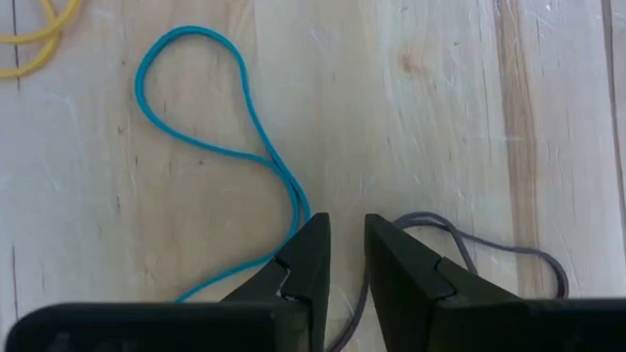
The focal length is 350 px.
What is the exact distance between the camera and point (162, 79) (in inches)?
4.66

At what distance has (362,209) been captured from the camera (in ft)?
0.40

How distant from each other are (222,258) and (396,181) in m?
0.07

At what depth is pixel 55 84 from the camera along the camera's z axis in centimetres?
11.7

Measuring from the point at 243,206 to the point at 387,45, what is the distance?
0.250 ft

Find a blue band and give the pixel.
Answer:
(213, 143)

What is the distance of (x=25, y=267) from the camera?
0.12m

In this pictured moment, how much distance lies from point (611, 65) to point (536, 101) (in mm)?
34

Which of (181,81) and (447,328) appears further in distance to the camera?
(181,81)

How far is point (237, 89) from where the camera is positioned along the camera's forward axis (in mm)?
120

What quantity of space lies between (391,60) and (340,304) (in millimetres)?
88

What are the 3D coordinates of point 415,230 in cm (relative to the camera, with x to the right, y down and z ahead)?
(3.6, 2.0, 12.3)

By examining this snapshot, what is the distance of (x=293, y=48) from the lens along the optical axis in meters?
0.12

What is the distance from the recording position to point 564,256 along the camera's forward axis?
0.13 meters

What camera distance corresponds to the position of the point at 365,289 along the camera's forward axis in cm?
12.2

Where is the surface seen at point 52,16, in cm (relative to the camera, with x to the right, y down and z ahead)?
(-8.7, -5.3, 11.7)

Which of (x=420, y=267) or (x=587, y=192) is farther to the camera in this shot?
(x=587, y=192)
